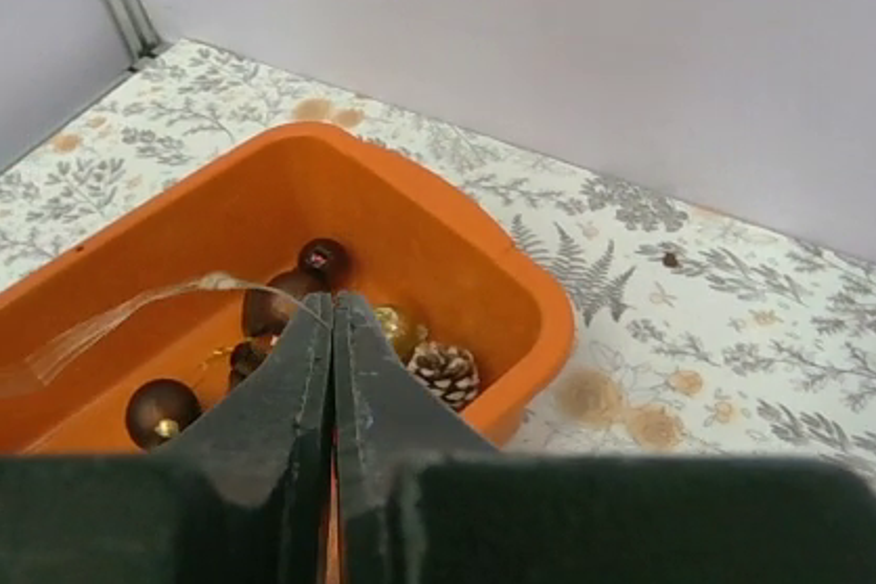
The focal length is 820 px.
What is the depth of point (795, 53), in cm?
46.5
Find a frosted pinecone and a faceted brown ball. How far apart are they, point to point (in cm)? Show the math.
Frosted pinecone: pixel (445, 369), depth ≈ 48.5 cm
Faceted brown ball: pixel (166, 407), depth ≈ 50.4 cm
Offset across the image ≈ 17.1 cm
Depth offset = 50.4 - 48.5 = 1.9 cm
Total distance = √(offset across the image² + depth offset²) = √(17.1² + 1.9²) = 17.2 cm
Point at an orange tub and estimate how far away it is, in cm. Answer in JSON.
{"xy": [430, 254], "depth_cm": 51.0}
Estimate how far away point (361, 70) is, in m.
0.749
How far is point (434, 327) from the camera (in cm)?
54.6
